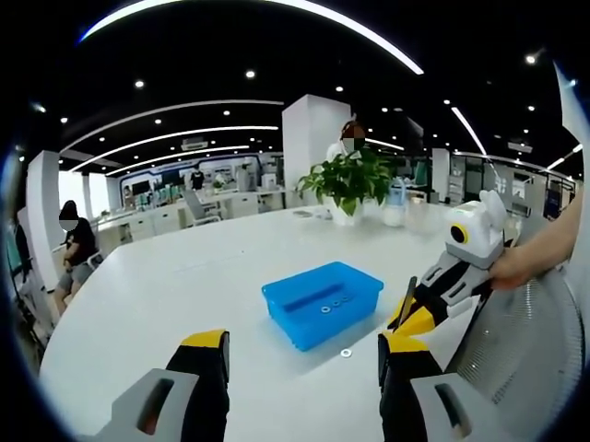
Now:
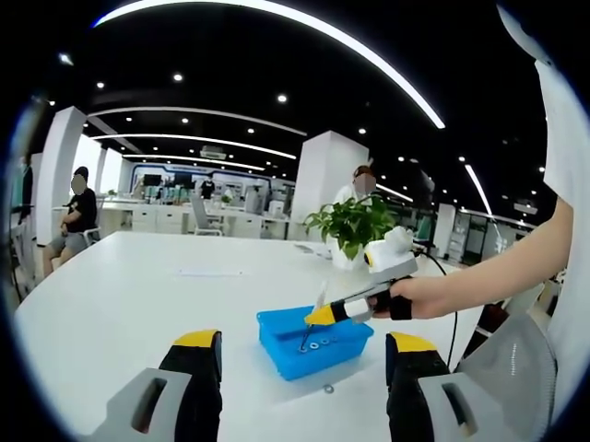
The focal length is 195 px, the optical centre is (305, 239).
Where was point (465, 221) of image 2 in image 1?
[460, 163]
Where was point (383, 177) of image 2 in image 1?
[370, 130]
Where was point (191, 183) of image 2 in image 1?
[180, 179]
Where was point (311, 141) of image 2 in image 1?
[289, 109]
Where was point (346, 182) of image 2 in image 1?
[333, 141]
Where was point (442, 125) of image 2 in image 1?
[421, 71]
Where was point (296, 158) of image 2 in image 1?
[278, 129]
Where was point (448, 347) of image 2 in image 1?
hidden
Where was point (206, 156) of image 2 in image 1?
[188, 148]
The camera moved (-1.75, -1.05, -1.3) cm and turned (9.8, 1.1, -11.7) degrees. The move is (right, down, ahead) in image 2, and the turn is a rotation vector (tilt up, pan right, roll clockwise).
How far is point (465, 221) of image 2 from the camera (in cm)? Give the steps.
Match in image 1: (460, 163)
Lens distortion: too large to triangulate
Depth ≈ 426.4 cm
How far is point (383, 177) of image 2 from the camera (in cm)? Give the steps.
Match in image 1: (370, 130)
Lens distortion: too large to triangulate
Depth ≈ 467.9 cm
